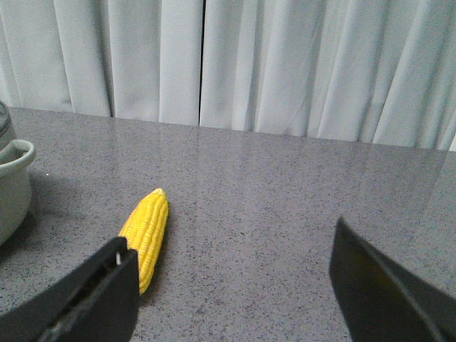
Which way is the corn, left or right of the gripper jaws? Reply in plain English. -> Measured against the claw, the corn lies left.
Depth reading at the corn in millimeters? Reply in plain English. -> The scene depth at the corn is 389 mm.
